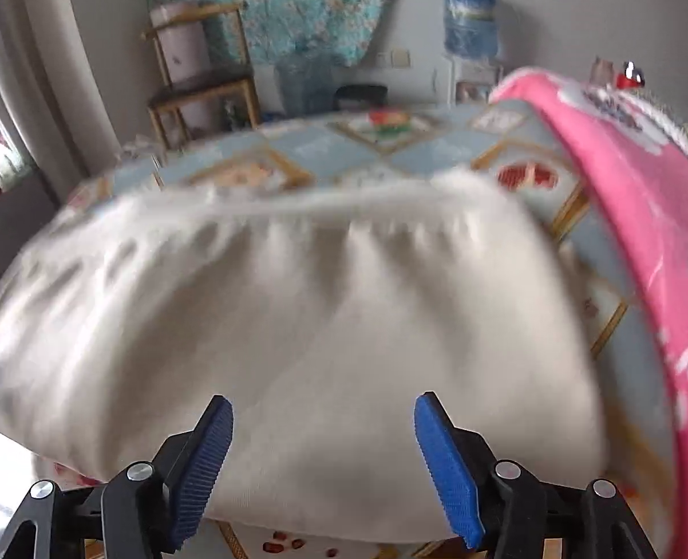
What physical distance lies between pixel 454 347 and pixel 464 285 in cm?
4.9

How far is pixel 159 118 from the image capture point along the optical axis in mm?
1151

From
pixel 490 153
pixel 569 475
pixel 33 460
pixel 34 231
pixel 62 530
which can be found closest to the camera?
pixel 62 530

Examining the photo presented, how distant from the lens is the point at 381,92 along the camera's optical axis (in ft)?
4.94

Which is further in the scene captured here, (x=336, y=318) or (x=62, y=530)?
(x=336, y=318)

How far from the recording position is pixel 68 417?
0.495ft

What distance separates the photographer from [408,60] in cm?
160.3

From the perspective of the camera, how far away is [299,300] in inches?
8.41

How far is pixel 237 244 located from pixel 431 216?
14.7 centimetres

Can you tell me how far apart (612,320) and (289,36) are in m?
1.93

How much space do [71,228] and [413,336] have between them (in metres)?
0.42

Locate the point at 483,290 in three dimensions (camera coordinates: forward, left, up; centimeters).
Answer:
(21.4, -8.8, -0.5)

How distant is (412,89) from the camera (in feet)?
5.60

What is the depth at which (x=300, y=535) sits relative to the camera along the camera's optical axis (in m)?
0.14

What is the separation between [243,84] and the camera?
1161mm

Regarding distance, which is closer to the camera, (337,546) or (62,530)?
(62,530)

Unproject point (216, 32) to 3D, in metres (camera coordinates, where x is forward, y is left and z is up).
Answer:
(1.475, 0.637, 1.335)

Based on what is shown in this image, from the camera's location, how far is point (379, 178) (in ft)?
1.17

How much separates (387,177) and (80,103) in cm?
169.3

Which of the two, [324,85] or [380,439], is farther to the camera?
[324,85]

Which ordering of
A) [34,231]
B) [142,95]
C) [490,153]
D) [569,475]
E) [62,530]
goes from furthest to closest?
1. [142,95]
2. [34,231]
3. [490,153]
4. [569,475]
5. [62,530]

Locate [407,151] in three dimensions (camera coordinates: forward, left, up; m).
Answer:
(0.392, -0.074, 0.149)

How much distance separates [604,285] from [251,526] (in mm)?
277
